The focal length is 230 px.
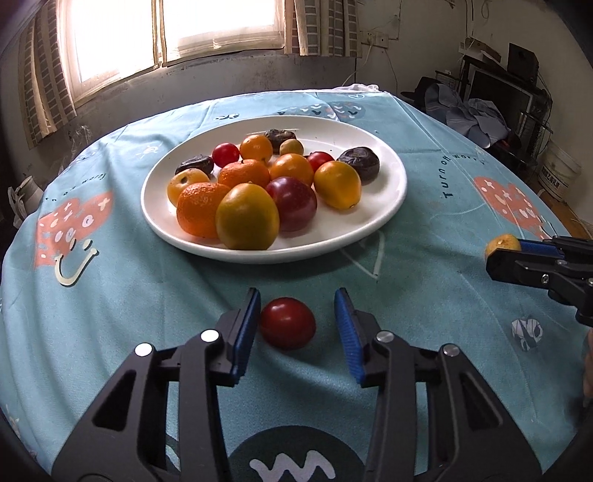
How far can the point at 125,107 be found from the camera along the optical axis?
68.2 cm

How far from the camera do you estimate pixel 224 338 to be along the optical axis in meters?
0.082

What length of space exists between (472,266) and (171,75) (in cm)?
112.3

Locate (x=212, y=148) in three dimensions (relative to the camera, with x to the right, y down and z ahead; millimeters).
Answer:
(-108, -111, 262)

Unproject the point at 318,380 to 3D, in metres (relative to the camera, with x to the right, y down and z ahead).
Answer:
(0.011, 0.078, 0.105)

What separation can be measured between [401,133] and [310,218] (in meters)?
0.260

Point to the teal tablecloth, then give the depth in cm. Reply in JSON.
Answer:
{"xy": [148, 296], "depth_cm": 13.5}

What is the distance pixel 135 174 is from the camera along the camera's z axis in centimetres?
23.3

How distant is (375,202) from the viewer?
0.190 metres

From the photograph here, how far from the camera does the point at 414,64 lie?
2.981ft

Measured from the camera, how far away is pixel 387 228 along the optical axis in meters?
0.179

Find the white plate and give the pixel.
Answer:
[385,208]

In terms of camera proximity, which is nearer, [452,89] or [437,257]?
[437,257]

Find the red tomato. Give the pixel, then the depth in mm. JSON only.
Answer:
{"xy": [287, 323], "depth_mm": 108}

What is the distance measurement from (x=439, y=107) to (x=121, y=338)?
4.101 feet

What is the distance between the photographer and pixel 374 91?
53.0 cm

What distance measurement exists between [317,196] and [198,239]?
107 millimetres

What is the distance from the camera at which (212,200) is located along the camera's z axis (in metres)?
0.143

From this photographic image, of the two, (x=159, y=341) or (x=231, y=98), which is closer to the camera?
(x=159, y=341)

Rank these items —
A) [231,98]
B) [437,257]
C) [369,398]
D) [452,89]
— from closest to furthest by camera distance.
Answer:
[369,398], [437,257], [231,98], [452,89]
